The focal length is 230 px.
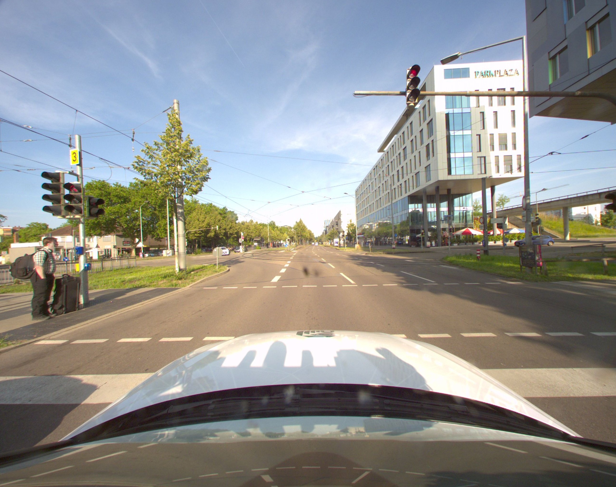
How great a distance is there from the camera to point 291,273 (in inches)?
455

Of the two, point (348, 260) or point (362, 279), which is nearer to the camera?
point (362, 279)

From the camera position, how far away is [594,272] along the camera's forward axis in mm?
8893

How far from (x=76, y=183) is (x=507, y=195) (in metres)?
78.1

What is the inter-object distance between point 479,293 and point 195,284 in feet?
31.2

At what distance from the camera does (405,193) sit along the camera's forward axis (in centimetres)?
4961

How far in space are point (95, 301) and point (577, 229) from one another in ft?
235

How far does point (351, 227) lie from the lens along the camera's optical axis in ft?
182

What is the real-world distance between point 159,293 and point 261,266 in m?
8.61

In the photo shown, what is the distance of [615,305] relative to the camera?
5.07 metres

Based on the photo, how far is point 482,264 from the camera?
468 inches

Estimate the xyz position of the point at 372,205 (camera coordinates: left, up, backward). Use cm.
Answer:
(-2218, 1284, -7864)

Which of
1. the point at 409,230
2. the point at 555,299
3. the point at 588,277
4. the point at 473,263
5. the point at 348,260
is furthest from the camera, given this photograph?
the point at 409,230

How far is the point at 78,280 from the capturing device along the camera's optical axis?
563cm

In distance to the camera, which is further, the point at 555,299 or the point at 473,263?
the point at 473,263

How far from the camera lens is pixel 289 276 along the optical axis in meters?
10.4

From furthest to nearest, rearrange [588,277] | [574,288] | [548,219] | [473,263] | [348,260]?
[548,219] → [348,260] → [473,263] → [588,277] → [574,288]

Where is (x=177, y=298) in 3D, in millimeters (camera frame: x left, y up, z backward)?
(3755, -1558, -6756)

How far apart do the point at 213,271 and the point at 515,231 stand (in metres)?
49.7

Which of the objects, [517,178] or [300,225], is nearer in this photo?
[517,178]

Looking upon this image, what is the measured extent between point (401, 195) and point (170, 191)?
51.7m

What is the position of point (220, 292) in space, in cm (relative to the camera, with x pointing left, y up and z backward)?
(275, -153, -738)

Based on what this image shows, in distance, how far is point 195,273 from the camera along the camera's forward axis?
1235 cm
